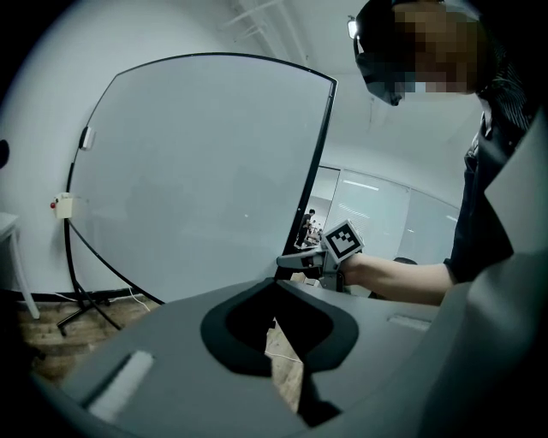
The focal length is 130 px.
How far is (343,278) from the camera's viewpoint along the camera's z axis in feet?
0.72

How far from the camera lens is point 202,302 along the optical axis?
7.0 cm

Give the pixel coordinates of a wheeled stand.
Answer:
(80, 299)

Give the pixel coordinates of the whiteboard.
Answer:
[197,180]

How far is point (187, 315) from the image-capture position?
5.5cm

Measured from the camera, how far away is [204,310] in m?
0.06

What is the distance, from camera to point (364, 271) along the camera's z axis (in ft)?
0.64
